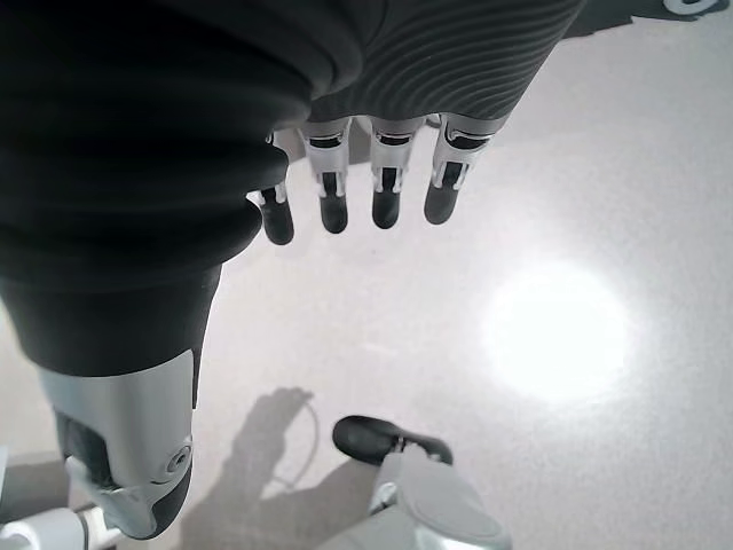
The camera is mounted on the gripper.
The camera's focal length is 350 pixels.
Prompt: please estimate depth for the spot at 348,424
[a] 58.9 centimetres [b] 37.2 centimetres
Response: a

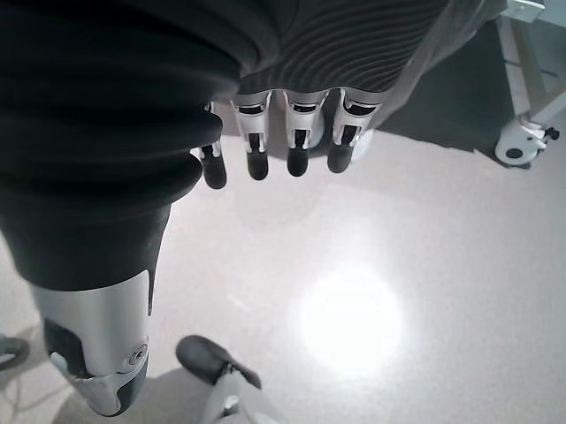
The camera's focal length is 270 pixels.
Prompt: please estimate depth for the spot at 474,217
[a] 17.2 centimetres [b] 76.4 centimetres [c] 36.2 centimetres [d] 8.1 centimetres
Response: b

